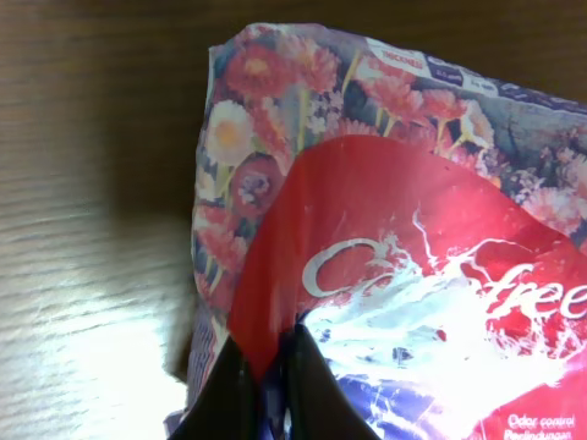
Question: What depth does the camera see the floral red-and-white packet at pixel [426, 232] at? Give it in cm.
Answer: roughly 9.9 cm

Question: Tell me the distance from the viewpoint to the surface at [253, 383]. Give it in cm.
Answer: roughly 7.6 cm

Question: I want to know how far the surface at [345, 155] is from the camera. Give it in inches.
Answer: roughly 3.4 in

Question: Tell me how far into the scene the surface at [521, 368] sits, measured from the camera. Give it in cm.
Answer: roughly 12.5 cm

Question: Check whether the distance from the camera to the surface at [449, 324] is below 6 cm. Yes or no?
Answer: no

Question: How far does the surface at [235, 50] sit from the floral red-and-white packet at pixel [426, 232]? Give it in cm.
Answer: roughly 6.1 cm

